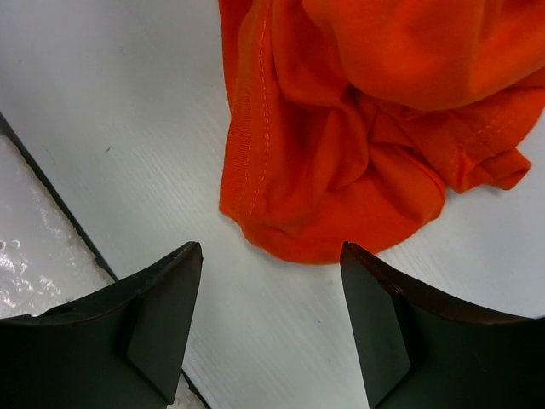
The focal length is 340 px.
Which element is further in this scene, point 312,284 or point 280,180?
point 312,284

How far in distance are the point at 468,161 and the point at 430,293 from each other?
10.7cm

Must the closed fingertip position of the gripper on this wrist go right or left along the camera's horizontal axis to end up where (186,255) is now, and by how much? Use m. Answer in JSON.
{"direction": "left", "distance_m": 0.032}

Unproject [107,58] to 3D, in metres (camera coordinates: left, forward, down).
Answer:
(0.093, 0.192, -0.083)

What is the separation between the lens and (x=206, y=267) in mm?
200

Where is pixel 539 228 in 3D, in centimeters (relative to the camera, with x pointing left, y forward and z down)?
(-15.3, 18.8, 1.5)

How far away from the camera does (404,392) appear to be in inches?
3.07

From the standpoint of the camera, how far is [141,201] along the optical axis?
0.651ft

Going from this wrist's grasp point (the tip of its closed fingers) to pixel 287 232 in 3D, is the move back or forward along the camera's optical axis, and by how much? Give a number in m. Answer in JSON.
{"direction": "forward", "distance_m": 0.029}

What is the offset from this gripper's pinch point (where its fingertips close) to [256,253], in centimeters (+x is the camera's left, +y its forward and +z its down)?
(0.8, 4.9, 0.9)

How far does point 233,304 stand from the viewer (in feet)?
0.660

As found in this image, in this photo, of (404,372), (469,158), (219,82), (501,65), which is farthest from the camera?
(219,82)

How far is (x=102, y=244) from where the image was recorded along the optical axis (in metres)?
0.202

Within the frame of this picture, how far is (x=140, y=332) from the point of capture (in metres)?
0.084

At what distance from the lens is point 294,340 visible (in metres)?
0.201

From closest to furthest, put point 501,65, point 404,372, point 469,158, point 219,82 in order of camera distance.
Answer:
point 404,372 → point 501,65 → point 469,158 → point 219,82

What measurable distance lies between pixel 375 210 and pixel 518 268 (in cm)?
9.3

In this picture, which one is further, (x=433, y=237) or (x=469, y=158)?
(x=433, y=237)

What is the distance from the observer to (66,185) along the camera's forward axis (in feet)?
0.657

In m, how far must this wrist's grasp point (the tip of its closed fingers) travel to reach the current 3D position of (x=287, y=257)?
0.036

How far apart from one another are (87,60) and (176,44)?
5.4cm

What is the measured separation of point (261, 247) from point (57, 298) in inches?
5.25

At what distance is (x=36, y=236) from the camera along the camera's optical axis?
0.662 feet

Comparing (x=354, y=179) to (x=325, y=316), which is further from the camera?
(x=325, y=316)

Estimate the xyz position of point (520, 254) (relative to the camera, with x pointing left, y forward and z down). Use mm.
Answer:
(-144, 190, 29)

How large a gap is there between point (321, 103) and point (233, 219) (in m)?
0.078

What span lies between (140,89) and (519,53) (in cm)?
18.4
